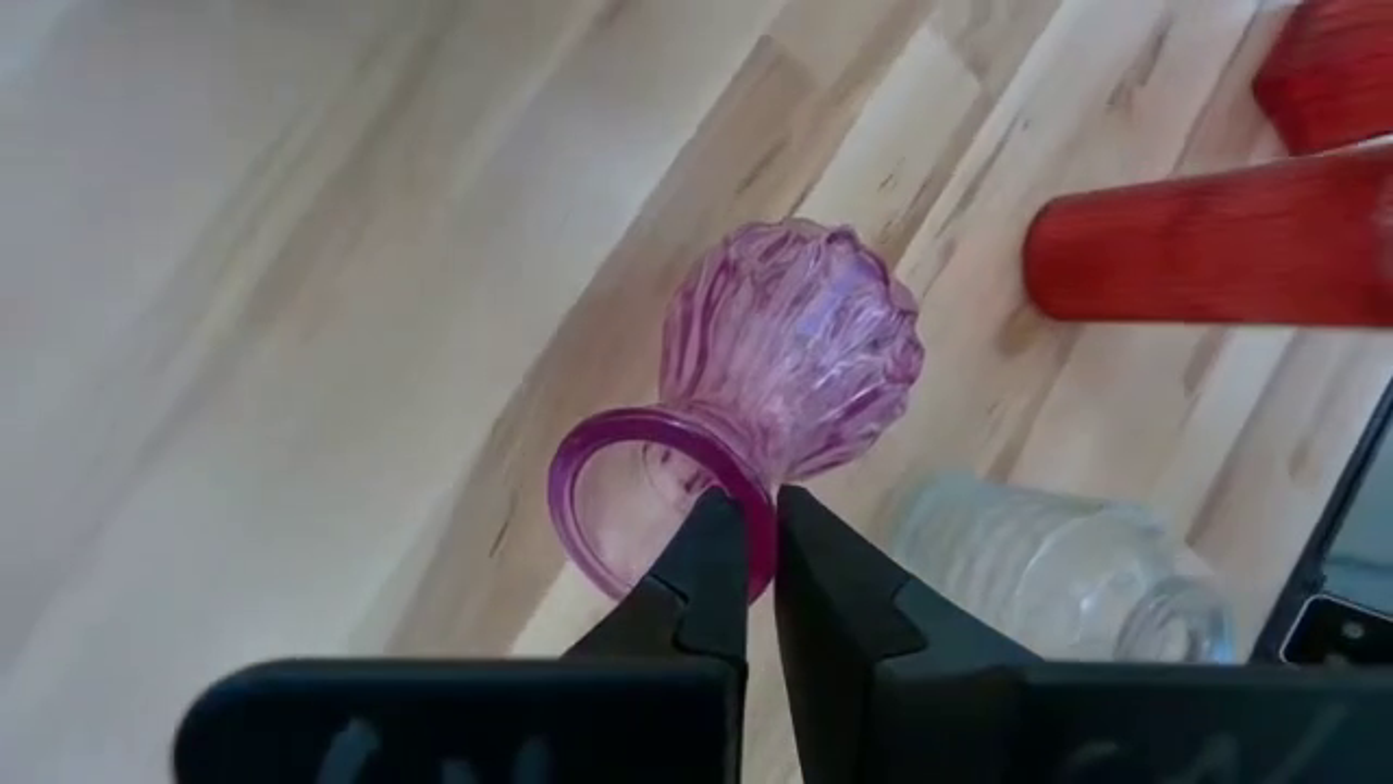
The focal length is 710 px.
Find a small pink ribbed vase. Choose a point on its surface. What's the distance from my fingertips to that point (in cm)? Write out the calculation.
Where the fingertips would meet: pixel (766, 521), depth ~ 11.0 cm
Small pink ribbed vase: pixel (795, 358), depth ~ 13.4 cm
Ahead = object depth - fingertip depth = 13.4 - 11.0 = 2.4 cm
Right of the fingertips ~ 0.8 cm
Down from the fingertips ~ -2.6 cm
Total distance = sqrt(ahead**2 + right**2 + down**2) = sqrt(2.4**2 + 0.8**2 + (-2.6)**2) = 3.6 cm
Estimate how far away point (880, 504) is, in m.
0.267
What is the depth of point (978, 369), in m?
0.279
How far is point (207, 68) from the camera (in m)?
0.171
